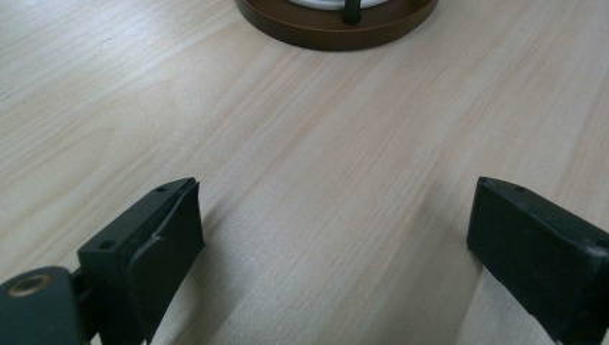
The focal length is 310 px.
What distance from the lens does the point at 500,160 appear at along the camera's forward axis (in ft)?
0.388

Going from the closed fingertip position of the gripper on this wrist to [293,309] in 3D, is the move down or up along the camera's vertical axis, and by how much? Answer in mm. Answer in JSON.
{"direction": "down", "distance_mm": 34}

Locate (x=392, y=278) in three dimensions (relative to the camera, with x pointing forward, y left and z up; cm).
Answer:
(9.9, -2.8, -3.3)

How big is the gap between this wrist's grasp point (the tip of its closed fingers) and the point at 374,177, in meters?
0.017

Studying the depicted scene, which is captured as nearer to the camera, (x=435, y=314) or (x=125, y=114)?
(x=435, y=314)

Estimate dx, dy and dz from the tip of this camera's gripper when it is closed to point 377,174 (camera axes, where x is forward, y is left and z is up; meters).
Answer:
(0.002, -0.017, 0.007)

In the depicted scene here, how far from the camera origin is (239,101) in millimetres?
131

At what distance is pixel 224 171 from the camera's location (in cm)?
11.6

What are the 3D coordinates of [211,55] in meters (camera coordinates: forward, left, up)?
(0.144, 0.043, 0.054)

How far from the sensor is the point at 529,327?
0.092 meters

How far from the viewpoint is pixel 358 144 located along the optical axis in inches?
4.78

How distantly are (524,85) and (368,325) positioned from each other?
122mm

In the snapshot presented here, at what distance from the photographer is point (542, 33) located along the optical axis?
151 millimetres

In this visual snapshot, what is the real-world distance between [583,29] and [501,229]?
0.145 meters

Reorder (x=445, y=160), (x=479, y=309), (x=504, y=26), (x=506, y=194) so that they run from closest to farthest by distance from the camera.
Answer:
(x=506, y=194), (x=479, y=309), (x=445, y=160), (x=504, y=26)

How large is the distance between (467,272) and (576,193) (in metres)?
0.054

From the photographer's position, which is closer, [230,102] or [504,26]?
[230,102]

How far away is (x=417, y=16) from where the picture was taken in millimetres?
143

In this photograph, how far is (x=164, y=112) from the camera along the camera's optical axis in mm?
128

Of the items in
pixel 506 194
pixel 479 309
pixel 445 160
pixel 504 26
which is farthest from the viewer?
pixel 504 26

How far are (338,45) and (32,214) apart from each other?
13.6 centimetres

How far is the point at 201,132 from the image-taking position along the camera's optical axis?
0.124m

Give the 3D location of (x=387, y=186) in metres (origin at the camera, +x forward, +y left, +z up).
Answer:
(0.113, -0.030, -0.005)

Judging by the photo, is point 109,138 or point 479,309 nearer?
point 479,309

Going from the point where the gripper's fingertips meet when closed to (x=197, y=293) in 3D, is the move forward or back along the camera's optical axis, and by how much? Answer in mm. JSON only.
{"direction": "back", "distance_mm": 17}

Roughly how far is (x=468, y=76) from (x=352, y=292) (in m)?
0.107

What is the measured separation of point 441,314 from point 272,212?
62 millimetres
